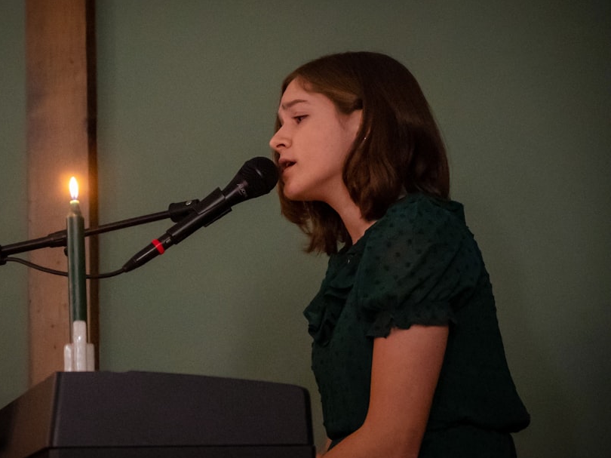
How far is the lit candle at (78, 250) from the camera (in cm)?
262.3
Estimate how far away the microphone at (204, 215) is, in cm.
287.6
